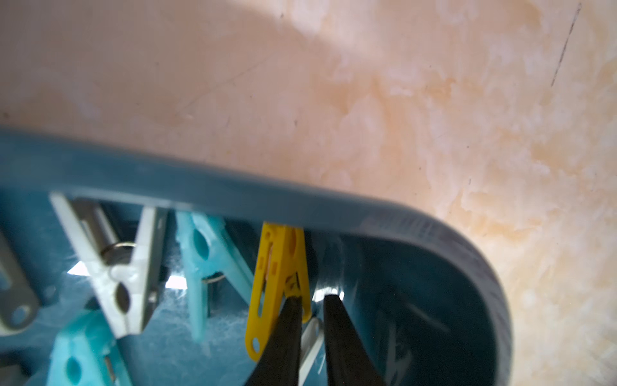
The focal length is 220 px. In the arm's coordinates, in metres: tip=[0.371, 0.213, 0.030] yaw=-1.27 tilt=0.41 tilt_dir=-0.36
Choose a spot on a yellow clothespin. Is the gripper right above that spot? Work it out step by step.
Yellow clothespin: at (277, 284)
Where the gripper would land: (304, 298)
Offset right in the picture ≈ -0.015 m
Offset up in the picture ≈ 0.022 m
Picture right, in the arm's axes = (cos(yaw), sin(yaw)) = (cos(-1.27), sin(-1.27)) = (0.296, -0.955)
Picture up, in the arm's axes = (-sin(yaw), cos(yaw)) = (0.955, 0.296)
Move = offset right × picture right + offset up × picture up = -0.015 × (0.296, -0.955) + 0.022 × (0.955, 0.296) = (0.017, 0.021) m
New position = tip + move = (0.371, 0.213) + (0.017, 0.021) = (0.388, 0.234) m
Length of the move = √(0.017² + 0.021²) = 0.027 m
Lined up (within 0.02 m)? 0.027 ≥ 0.02, so no
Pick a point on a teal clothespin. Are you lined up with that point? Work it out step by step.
Teal clothespin: at (206, 264)
Where the gripper would land: (304, 298)
Offset right in the picture ≈ -0.041 m
Offset up in the picture ≈ 0.026 m
Picture right, in the arm's axes = (cos(yaw), sin(yaw)) = (cos(-1.27), sin(-1.27)) = (0.296, -0.955)
Picture up, in the arm's axes = (-sin(yaw), cos(yaw)) = (0.955, 0.296)
Move = offset right × picture right + offset up × picture up = -0.041 × (0.296, -0.955) + 0.026 × (0.955, 0.296) = (0.013, 0.047) m
New position = tip + move = (0.371, 0.213) + (0.013, 0.047) = (0.384, 0.260) m
Length of the move = √(0.013² + 0.047²) = 0.049 m
Lined up (within 0.02 m)? 0.049 ≥ 0.02, so no
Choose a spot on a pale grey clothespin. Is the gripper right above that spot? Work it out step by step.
Pale grey clothespin: at (113, 267)
Where the gripper would land: (304, 298)
Offset right in the picture ≈ -0.071 m
Offset up in the picture ≈ 0.028 m
Picture right, in the arm's axes = (cos(yaw), sin(yaw)) = (cos(-1.27), sin(-1.27)) = (0.296, -0.955)
Picture up, in the arm's axes = (-sin(yaw), cos(yaw)) = (0.955, 0.296)
Move = offset right × picture right + offset up × picture up = -0.071 × (0.296, -0.955) + 0.028 × (0.955, 0.296) = (0.006, 0.076) m
New position = tip + move = (0.371, 0.213) + (0.006, 0.076) = (0.377, 0.289) m
Length of the move = √(0.006² + 0.076²) = 0.076 m
Lined up (within 0.02 m)? 0.076 ≥ 0.02, so no
